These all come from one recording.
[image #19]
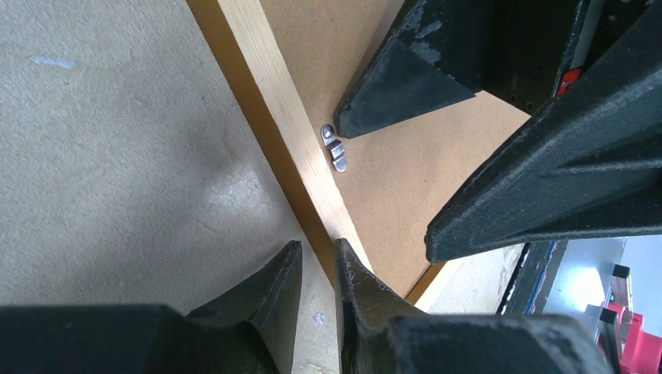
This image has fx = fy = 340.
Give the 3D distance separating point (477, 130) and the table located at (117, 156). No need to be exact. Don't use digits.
Nine inches
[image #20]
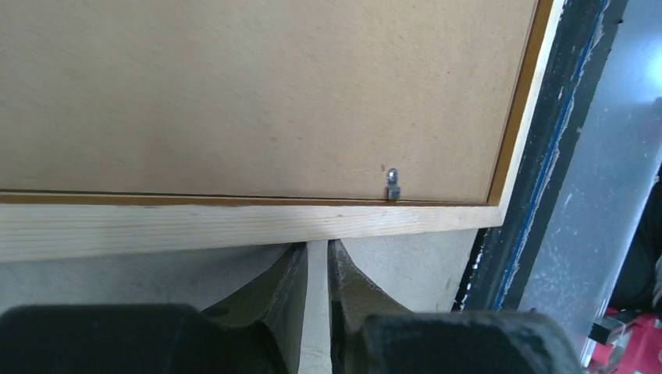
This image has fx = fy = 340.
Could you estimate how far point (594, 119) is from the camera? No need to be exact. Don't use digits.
Thirteen inches
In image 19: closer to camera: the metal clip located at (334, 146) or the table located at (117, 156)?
The table
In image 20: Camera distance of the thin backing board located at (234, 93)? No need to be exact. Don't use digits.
Five inches
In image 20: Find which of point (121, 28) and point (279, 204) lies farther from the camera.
Point (279, 204)
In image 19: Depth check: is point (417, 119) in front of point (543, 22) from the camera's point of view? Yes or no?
No
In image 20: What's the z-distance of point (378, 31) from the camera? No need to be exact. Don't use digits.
Six inches
